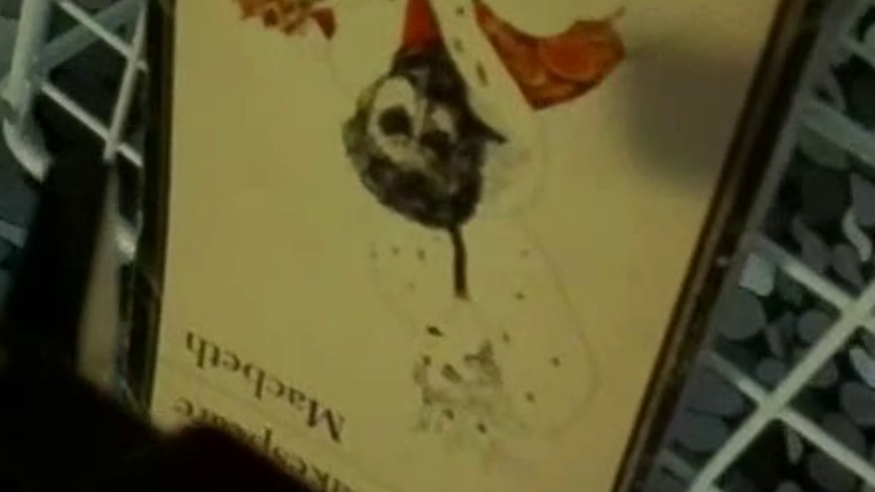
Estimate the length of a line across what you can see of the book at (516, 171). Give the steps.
Actual size ≈ 10.5 cm
Opposite edges: (149, 28), (737, 257)
Size in pixels = sqrt((737 - 149)^2 + (257 - 28)^2) = 631 px
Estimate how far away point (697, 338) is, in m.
0.221
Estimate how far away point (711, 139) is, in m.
0.200
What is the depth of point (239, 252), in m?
0.277
